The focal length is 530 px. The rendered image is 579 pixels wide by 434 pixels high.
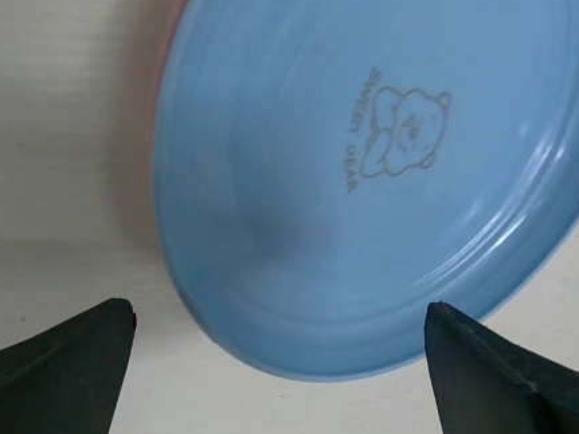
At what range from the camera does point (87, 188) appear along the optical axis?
0.545ft

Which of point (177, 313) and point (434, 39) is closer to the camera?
point (434, 39)

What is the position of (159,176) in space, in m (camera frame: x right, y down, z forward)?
(-0.038, -0.011, 0.154)

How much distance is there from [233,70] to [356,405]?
21.4 centimetres

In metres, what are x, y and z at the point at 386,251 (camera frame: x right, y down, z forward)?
(0.042, 0.015, 0.227)

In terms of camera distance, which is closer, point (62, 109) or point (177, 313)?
point (62, 109)

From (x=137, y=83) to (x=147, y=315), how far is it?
0.089 metres

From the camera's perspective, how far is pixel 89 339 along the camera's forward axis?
121 mm

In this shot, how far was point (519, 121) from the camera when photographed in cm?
22.1

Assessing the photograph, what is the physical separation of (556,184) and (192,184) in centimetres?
17.3

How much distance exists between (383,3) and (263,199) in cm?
7.4

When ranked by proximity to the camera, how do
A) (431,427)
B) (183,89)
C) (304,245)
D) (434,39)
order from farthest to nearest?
(431,427)
(304,245)
(434,39)
(183,89)

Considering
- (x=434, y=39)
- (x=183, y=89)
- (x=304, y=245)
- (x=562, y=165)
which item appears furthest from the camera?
(x=562, y=165)

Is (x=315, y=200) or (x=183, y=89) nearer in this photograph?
(x=183, y=89)

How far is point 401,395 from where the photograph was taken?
0.312 metres

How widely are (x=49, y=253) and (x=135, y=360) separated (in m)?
0.063

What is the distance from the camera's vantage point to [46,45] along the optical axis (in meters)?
0.141

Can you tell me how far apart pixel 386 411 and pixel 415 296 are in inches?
4.18

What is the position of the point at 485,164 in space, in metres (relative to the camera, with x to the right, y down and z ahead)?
(0.084, -0.022, 0.226)

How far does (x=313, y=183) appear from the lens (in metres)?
0.192

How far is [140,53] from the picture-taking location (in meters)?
0.152

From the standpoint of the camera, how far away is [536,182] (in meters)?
0.242

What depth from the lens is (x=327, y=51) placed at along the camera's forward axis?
0.168 metres
